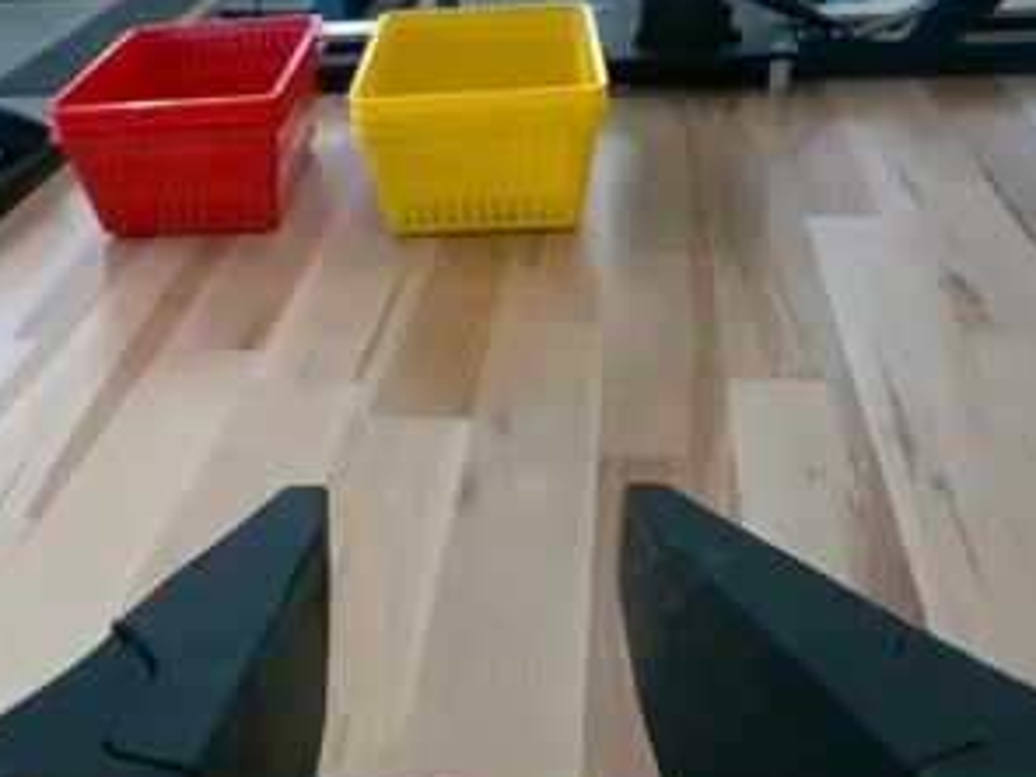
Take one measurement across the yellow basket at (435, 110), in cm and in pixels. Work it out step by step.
True size ~ 11.0 cm
Edge pixels: (355, 123), (603, 114)
Apparent size = sqrt((603 - 355)**2 + (123 - 114)**2) = 248 px
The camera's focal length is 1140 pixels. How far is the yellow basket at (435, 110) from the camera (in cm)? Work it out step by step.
Distance = focal length * true size / apparent size = 1140 * 11.0 / 248 = 50.6 cm
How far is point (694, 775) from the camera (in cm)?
8.7
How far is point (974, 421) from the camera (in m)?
0.379
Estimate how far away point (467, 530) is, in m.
0.356
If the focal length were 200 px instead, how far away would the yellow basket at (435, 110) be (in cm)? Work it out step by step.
Distance = focal length * true size / apparent size = 200 * 11.0 / 248 = 8.9 cm
